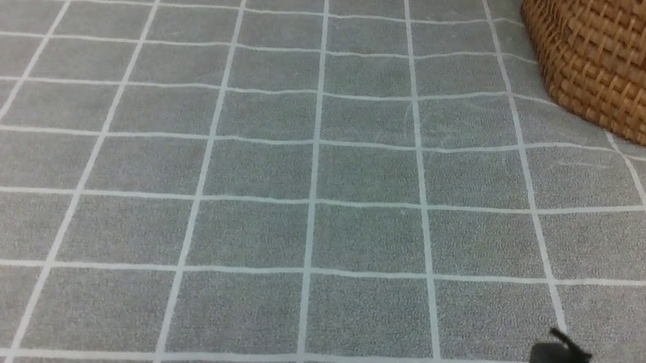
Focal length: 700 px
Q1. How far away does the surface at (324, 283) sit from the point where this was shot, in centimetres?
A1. Maybe 27 centimetres.

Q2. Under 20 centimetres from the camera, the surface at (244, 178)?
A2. No.

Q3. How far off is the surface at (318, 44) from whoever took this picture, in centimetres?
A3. Looks like 39 centimetres.

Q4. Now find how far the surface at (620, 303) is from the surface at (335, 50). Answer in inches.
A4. Close to 8 inches.

